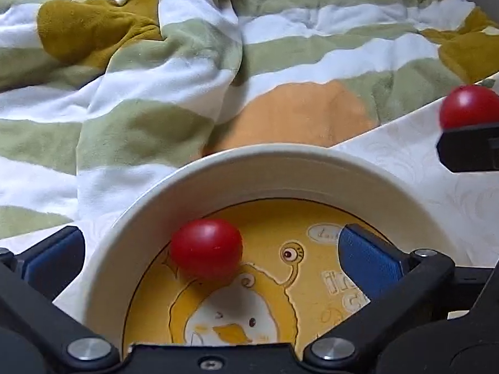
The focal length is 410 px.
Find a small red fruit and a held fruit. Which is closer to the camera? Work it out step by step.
Small red fruit: at (206, 248), depth ≈ 18.6 cm
Held fruit: at (472, 107), depth ≈ 14.8 cm
Comparison: 14.8 < 18.6
Answer: held fruit
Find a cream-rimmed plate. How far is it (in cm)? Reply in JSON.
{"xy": [267, 179], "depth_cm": 21.6}
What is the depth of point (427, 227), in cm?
19.3
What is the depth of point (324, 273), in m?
0.202
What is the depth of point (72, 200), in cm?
39.9
